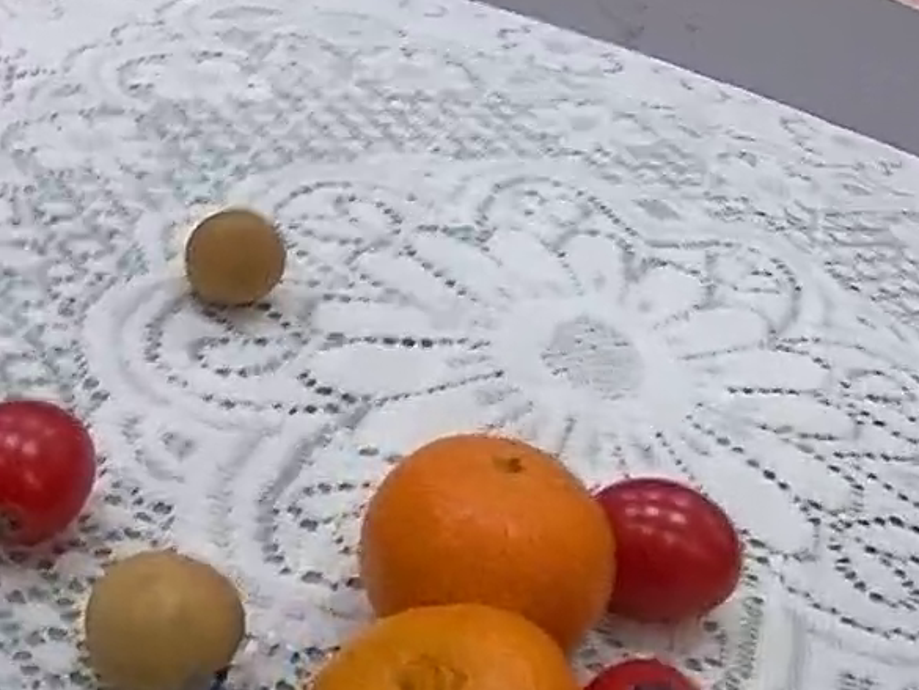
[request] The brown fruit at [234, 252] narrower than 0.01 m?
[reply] nope
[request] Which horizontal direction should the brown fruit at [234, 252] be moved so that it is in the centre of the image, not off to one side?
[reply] right
